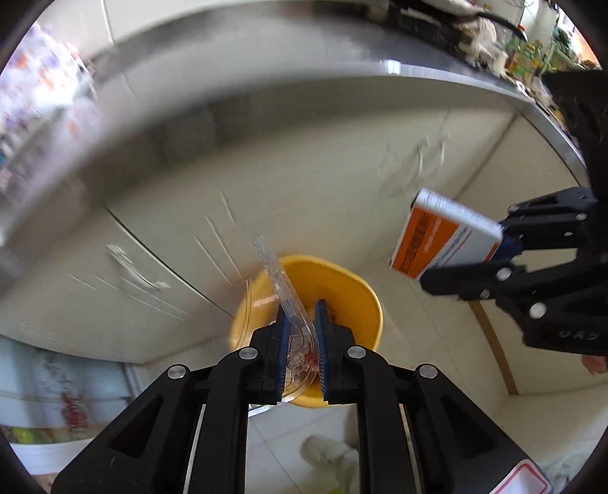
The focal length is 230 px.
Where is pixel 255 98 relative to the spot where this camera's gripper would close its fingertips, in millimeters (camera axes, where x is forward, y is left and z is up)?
(12, 34, 145)

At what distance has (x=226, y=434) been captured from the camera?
0.146 ft

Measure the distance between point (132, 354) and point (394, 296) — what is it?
0.899 metres

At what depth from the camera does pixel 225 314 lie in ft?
1.704

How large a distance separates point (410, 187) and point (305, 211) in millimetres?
224

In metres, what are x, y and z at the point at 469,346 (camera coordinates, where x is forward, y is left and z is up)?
(0.774, -0.733, -0.420)

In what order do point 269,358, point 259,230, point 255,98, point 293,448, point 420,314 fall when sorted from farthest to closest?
point 420,314 → point 293,448 → point 259,230 → point 255,98 → point 269,358

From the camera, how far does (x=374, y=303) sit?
0.359 metres

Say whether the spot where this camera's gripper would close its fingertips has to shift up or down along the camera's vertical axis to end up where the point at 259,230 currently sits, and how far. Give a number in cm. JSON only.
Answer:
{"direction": "up", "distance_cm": 5.7}

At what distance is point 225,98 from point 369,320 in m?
0.380

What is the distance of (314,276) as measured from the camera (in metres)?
0.403

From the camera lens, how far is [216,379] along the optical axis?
0.214 feet

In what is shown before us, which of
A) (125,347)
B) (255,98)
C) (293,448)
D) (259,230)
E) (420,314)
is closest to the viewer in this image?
(255,98)

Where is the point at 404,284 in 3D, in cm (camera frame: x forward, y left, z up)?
(86.2, -40.4, -13.3)

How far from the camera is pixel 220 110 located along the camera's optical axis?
13.4cm

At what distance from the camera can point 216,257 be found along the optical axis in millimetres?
260

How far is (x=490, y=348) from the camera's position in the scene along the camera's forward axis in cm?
76.5

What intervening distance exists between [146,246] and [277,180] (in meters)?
0.134

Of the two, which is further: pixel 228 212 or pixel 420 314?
pixel 420 314

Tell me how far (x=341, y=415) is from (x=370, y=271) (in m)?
0.556

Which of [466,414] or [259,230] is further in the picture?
[259,230]

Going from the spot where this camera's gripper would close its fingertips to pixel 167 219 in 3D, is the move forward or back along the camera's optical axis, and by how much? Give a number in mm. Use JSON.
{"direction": "forward", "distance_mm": 36}

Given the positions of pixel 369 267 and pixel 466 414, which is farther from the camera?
pixel 369 267

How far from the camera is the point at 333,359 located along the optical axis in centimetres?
8.0

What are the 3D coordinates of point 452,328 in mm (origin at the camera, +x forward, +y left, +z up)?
(806, -631, -329)

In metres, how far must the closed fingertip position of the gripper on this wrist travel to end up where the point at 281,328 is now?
0.034

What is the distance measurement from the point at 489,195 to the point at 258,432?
1.086 meters
